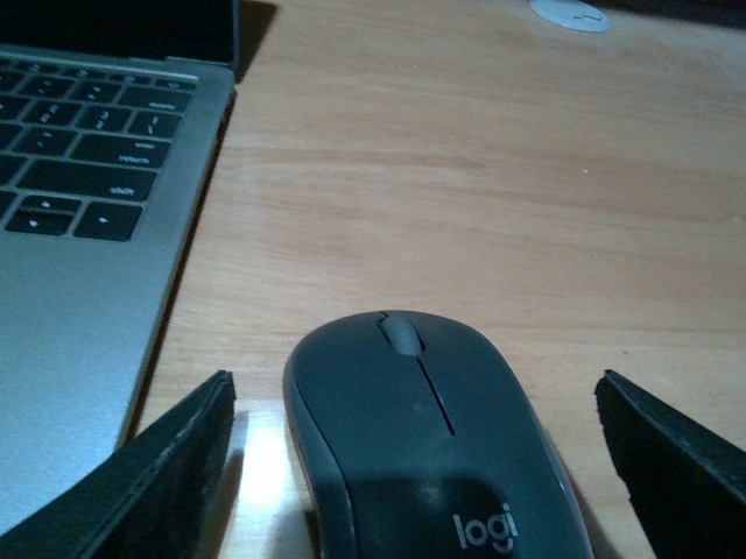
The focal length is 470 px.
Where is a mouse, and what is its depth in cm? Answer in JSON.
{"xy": [433, 460], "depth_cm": 9.0}
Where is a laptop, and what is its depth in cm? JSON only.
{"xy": [81, 221], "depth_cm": 14.6}
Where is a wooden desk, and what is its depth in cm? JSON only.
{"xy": [490, 197], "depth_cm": 21.0}
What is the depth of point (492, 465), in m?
0.091
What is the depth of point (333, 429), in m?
0.096
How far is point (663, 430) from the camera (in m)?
0.080
